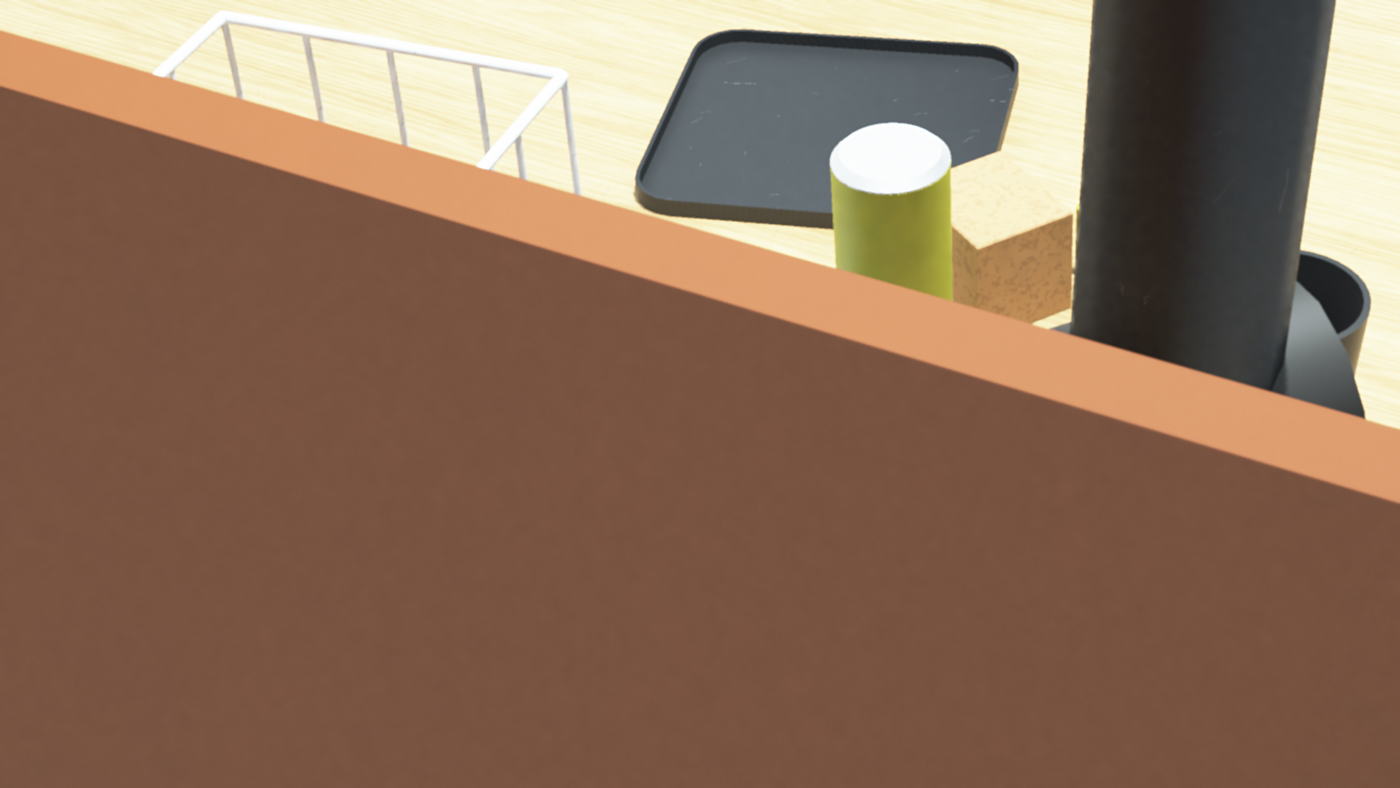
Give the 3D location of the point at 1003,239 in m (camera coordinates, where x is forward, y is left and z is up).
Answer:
(1.194, -0.143, 0.073)

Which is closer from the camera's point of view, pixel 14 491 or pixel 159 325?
pixel 159 325

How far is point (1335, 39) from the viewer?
1.42 m

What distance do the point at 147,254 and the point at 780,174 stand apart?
2.474ft

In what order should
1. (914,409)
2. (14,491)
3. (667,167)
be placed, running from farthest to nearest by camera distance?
(667,167)
(14,491)
(914,409)

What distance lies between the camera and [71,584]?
2.403ft

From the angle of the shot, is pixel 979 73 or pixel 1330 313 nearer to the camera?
pixel 1330 313

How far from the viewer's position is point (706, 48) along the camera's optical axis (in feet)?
4.75

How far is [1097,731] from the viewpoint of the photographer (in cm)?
53.6

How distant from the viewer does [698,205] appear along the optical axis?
1.32m

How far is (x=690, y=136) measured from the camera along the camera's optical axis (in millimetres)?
1381

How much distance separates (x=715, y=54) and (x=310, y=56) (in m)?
0.30

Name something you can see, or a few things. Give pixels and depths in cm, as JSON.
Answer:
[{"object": "tray", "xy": [798, 106], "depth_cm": 139.7}]

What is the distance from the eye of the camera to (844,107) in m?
1.39

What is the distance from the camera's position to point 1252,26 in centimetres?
77.3

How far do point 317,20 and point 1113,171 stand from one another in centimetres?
79.1

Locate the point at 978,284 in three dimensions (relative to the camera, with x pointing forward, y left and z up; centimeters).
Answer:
(120.3, -13.2, 5.2)

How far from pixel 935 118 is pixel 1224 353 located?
21.04 inches
